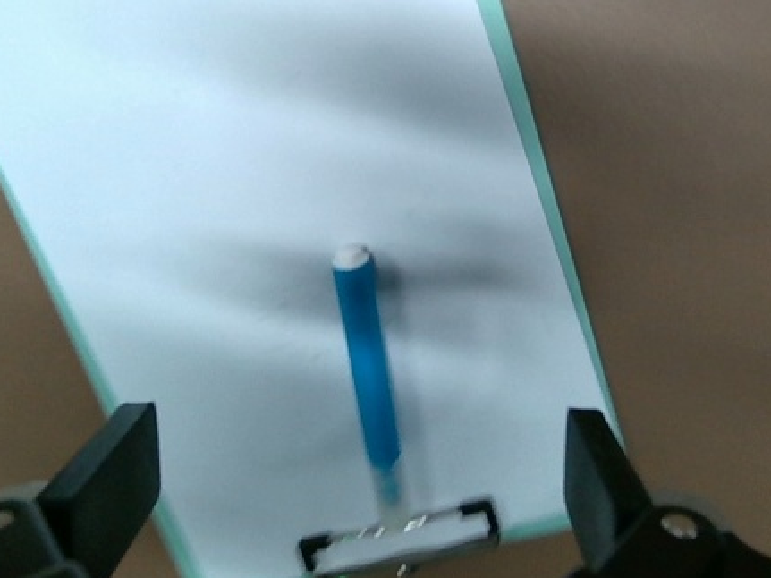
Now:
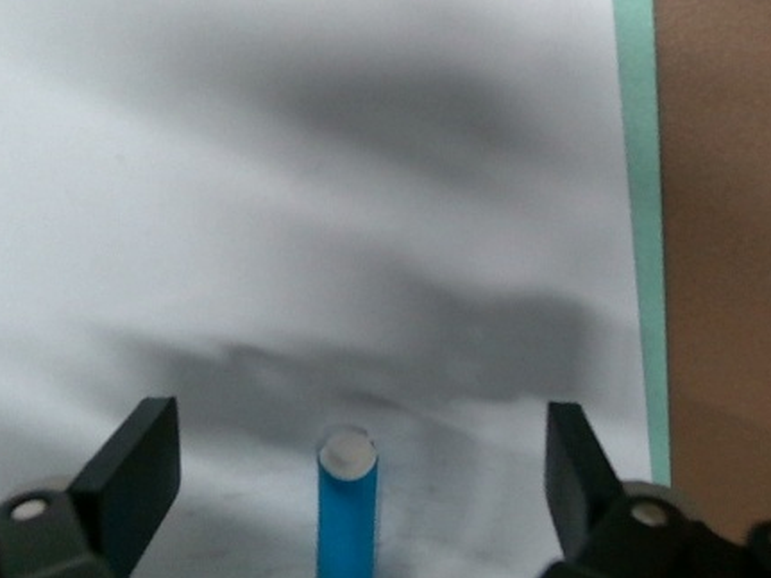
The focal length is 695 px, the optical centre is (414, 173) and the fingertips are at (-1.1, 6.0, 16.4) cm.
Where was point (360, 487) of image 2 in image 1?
[359, 273]
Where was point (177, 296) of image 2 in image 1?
[246, 206]
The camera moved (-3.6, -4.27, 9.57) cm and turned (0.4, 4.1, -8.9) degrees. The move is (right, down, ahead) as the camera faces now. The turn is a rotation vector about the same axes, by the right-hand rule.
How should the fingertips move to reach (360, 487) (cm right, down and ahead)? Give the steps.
Match in image 1: (359, 273)
Lens distortion: small
With the camera's turn undone = (359, 273) rotated by (-0.4, -4.1, 8.9) degrees = (293, 265)
Parallax in y = 265 − 487 = -222 px
Pixels from centre = 265 − 173 = 92 px
Depth = (focal length × move down − pixels from centre × move ahead) / parallax = (695 × (-4.27) − 92 × 9.57) / (-222) = (-2967.65 − 880.44) / (-222) = -3848.09 / (-222) = 17.3 cm
Right of the camera = (x − centre x) × depth / focal length = (360 − 414) × 17.3 / 695 = -1.3 cm
Down from the camera = (y − centre y) × depth / focal length = (487 − 173) × 17.3 / 695 = 7.8 cm
Offset = (right, down, depth) − fingertips = (-1.3, 7.8, 17.3) − (-1.1, 6.0, 16.4) = (-0.2, 1.8, 0.9) cm
Between the fingers? no
